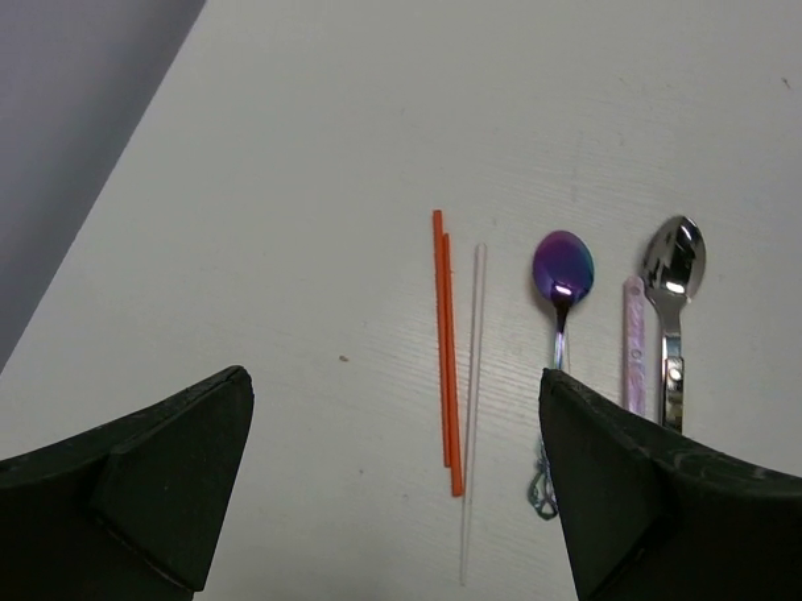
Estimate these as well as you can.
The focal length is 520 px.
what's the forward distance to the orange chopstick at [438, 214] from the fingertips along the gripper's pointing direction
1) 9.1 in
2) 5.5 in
1) 9.1 in
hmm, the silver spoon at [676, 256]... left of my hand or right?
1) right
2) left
1) right
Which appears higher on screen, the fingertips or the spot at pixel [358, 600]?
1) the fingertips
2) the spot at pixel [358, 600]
1) the fingertips
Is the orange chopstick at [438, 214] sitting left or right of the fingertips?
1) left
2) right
2) right
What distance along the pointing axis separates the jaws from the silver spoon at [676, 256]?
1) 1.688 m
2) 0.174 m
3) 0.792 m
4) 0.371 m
2) 0.174 m
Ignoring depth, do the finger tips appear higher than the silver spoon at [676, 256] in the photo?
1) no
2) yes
1) no
